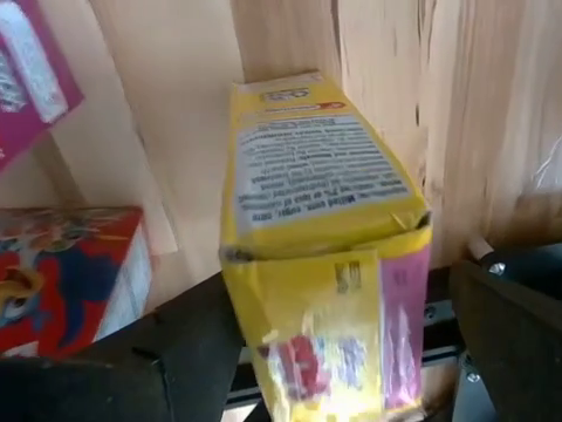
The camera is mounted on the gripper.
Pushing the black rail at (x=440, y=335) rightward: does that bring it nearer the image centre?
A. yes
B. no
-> B
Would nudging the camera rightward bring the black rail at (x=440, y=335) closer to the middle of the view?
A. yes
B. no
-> A
